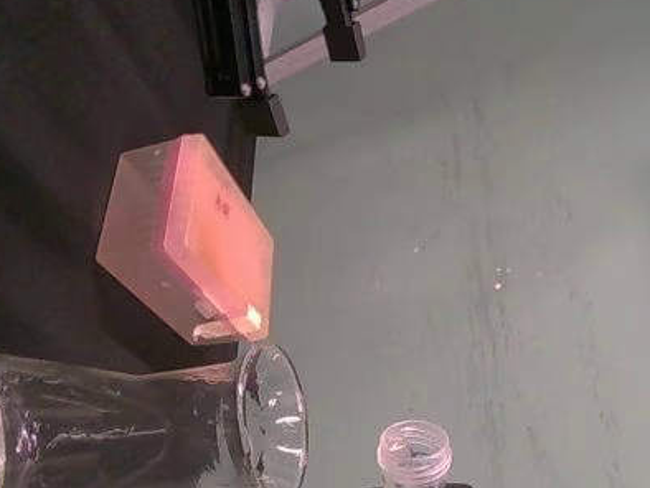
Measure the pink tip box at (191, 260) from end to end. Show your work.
Actual span ≈ 13.4 cm
Edge pixels: (122, 154), (242, 337)
Apparent span = √((242 - 122)² + (337 - 154)²) = 219 px
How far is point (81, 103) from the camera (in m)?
0.359
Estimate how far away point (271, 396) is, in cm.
18.2
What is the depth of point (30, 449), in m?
0.171
